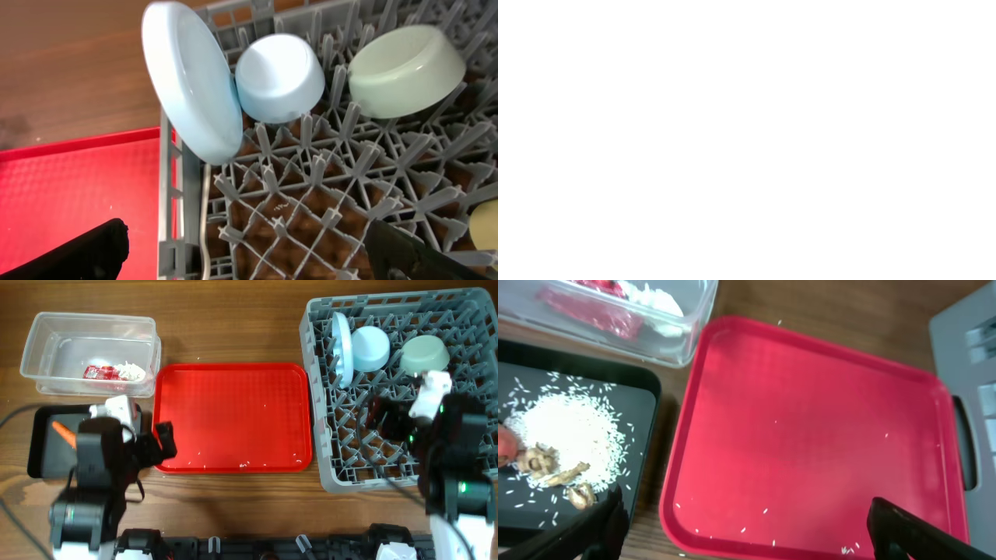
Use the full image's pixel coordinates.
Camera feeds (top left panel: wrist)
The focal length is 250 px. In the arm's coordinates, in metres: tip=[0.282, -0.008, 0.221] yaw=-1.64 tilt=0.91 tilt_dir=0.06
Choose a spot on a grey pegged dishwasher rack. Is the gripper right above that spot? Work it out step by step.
Grey pegged dishwasher rack: pixel (311, 195)
Spot straight below the gripper: (279, 256)
Error right in the picture ~ 0.045 m
Error up in the picture ~ 0.071 m
Picture right, in the arm's axes = (cos(yaw), sin(yaw)) = (cos(-1.64), sin(-1.64)) = (-0.069, -0.998)
Picture up, in the arm's axes = (-sin(yaw), cos(yaw)) = (0.998, -0.069)
Move = error right * picture right + error up * picture up = 0.045 * (-0.069, -0.998) + 0.071 * (0.998, -0.069) = (0.068, -0.050) m
Goal = tip + move = (0.282, -0.008) + (0.068, -0.050) = (0.350, -0.058) m
Length of the move = sqrt(0.068**2 + (-0.050)**2) = 0.084 m
Lined up (within 0.02 m)? 0.084 >= 0.02, so no
